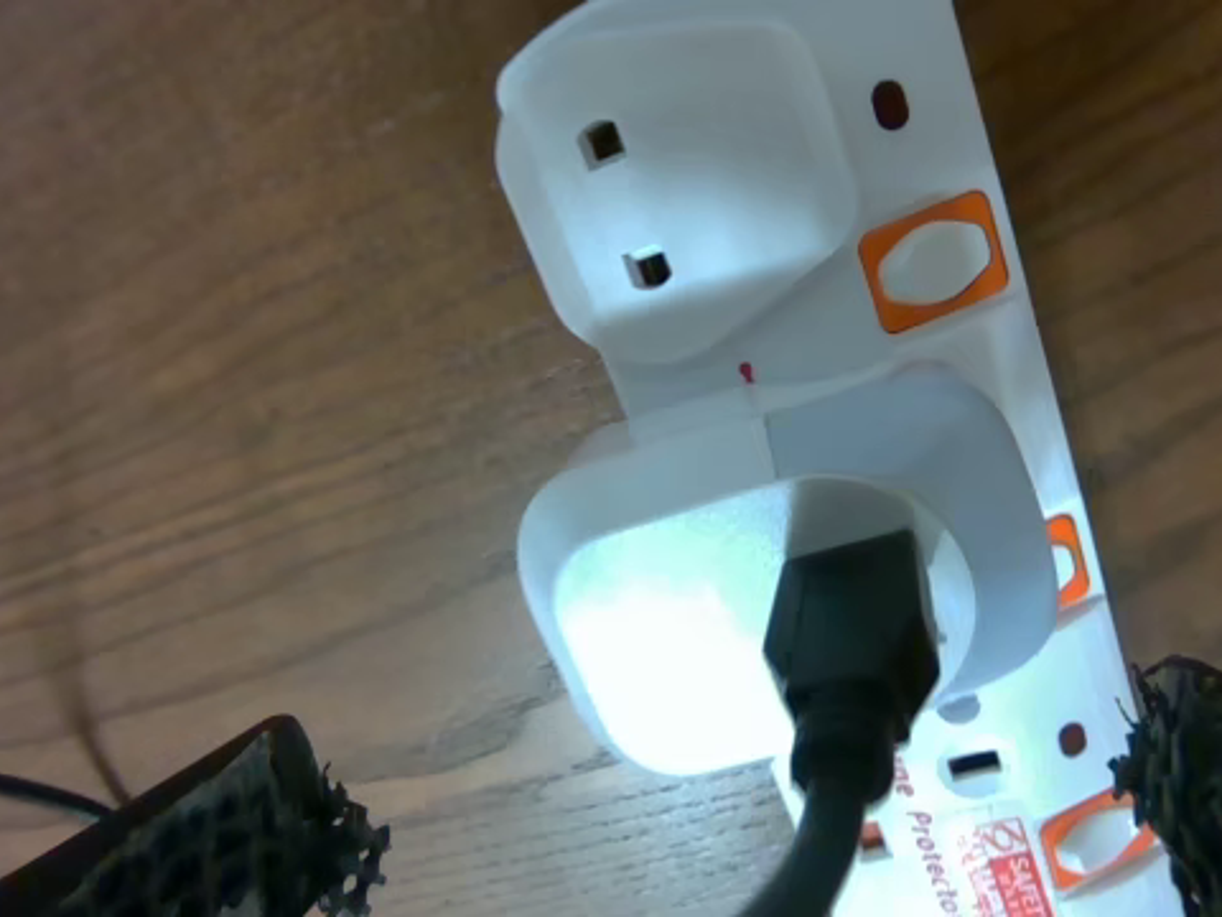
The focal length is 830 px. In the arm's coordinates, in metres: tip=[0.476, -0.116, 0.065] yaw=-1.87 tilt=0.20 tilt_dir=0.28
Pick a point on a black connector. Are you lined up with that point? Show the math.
Black connector: at (849, 648)
Where the gripper would land: (719, 664)
Offset right in the image ≈ 0.015 m
Offset up in the image ≈ 0.021 m
Image right, in the arm's axes = (cos(yaw), sin(yaw)) = (cos(-1.87), sin(-1.87)) = (-0.295, -0.956)
Image up, in the arm's axes = (-sin(yaw), cos(yaw)) = (0.956, -0.295)
Move = offset right × image right + offset up × image up = 0.015 × (-0.295, -0.956) + 0.021 × (0.956, -0.295) = (0.016, -0.021) m
Target = tip + move = (0.476, -0.116) + (0.016, -0.021) = (0.492, -0.137) m
Length of the move = √(0.016² + (-0.021)²) = 0.026 m
Lined up (within 0.02 m)? 0.026 ≥ 0.02, so no
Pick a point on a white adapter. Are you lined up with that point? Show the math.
White adapter: at (747, 156)
Where the gripper would land: (719, 664)
Offset right in the image ≈ 0.002 m
Offset up in the image ≈ 0.069 m
Image right, in the arm's axes = (cos(yaw), sin(yaw)) = (cos(-1.87), sin(-1.87)) = (-0.295, -0.956)
Image up, in the arm's axes = (-sin(yaw), cos(yaw)) = (0.956, -0.295)
Move = offset right × image right + offset up × image up = 0.002 × (-0.295, -0.956) + 0.069 × (0.956, -0.295) = (0.065, -0.022) m
Target = tip + move = (0.476, -0.116) + (0.065, -0.022) = (0.541, -0.138) m
Length of the move = √(0.065² + (-0.022)²) = 0.069 m
Lined up (within 0.02 m)? 0.069 ≥ 0.02, so no
